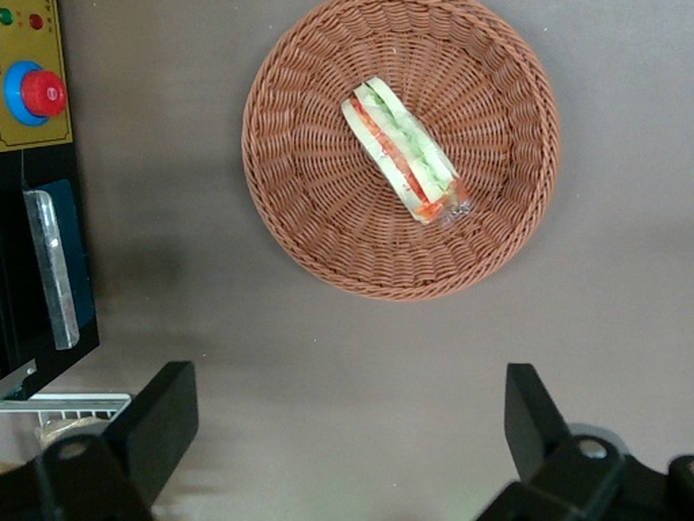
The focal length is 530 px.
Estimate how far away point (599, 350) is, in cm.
57.5
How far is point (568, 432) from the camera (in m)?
0.116
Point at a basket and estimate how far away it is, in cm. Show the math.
Location: (461, 69)
Edges: (243, 141), (559, 141)
Size in pixels = 559 - 243 = 316 px
Real size: about 29.2 cm
Depth = focal length * real size / size in pixels = 530 * 29.2 / 316 = 49.0 cm
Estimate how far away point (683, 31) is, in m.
0.491
